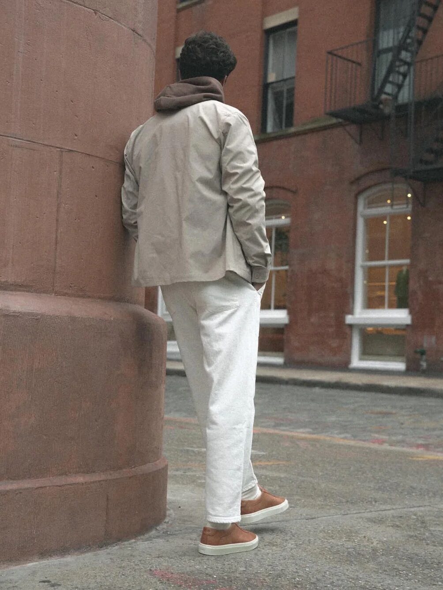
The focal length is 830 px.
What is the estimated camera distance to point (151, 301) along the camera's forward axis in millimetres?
20859

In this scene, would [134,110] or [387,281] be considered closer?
[134,110]

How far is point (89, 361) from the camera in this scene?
3168mm

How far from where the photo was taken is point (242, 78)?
1922cm

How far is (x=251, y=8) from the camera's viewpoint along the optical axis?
1897cm

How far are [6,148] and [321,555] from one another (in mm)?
1902

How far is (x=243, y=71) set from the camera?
19.2 m

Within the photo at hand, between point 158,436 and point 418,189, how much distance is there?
41.8ft

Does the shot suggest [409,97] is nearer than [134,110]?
No

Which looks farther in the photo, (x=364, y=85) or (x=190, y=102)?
(x=364, y=85)

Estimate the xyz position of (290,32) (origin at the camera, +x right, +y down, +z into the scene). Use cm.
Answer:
(154, -590, 1858)

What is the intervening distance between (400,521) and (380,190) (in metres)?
13.2

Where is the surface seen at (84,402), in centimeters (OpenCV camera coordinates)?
(-52, 41, 314)

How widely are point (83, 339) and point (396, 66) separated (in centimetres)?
1373

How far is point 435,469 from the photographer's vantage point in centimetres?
546

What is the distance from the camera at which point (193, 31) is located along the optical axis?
20.5 metres

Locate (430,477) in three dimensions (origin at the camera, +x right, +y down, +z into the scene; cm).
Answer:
(129, 113, 511)

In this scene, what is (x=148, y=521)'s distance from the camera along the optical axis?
341 cm

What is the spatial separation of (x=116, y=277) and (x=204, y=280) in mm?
506

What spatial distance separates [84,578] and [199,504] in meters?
1.37

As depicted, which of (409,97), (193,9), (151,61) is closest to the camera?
(151,61)

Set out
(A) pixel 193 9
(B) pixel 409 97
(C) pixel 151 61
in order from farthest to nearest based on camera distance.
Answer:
1. (A) pixel 193 9
2. (B) pixel 409 97
3. (C) pixel 151 61

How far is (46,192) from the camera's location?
10.4 ft
